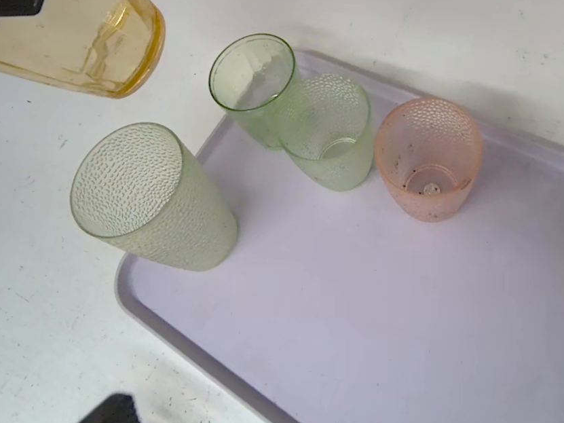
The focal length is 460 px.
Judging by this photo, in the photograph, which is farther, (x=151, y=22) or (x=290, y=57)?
(x=290, y=57)

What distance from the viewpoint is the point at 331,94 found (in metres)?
0.365

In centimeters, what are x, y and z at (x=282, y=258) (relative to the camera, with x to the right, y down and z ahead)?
(0.3, 3.4, 39.4)

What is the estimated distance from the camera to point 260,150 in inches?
17.27

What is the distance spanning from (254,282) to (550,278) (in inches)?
9.04

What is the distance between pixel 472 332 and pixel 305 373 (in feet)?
0.412

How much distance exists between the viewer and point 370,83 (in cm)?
41.9

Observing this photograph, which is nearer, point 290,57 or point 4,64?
point 4,64

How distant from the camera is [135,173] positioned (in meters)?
0.369

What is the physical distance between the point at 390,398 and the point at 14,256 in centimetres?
36.8

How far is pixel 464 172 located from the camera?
324 mm

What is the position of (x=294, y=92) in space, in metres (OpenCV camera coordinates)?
(0.011, -0.089, 0.356)

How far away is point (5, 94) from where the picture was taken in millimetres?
581

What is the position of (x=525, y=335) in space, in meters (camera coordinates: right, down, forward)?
(0.173, 0.082, 0.310)

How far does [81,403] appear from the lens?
16.18 inches

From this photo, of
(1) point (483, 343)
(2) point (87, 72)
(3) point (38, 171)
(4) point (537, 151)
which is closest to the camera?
(2) point (87, 72)

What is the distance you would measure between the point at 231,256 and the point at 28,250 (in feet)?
0.675

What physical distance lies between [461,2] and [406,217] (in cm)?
22.7

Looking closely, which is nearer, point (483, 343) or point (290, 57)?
point (483, 343)

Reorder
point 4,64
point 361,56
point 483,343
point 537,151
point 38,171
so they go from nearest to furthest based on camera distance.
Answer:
point 4,64, point 483,343, point 537,151, point 361,56, point 38,171

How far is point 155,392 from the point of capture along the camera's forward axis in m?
0.393

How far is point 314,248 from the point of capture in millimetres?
387

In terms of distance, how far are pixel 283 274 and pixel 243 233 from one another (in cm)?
5.2
